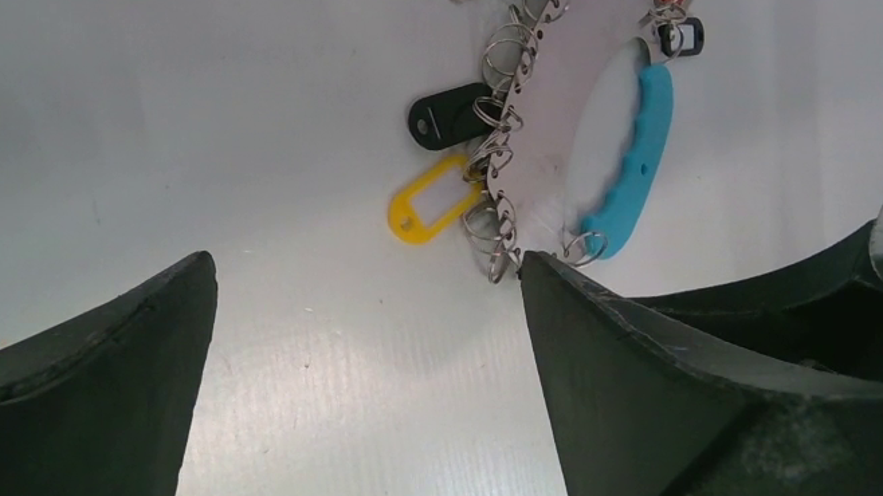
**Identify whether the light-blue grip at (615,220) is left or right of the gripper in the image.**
Going by the photo, right.

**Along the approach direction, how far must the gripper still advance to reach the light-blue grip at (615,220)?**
98 mm along the approach axis.

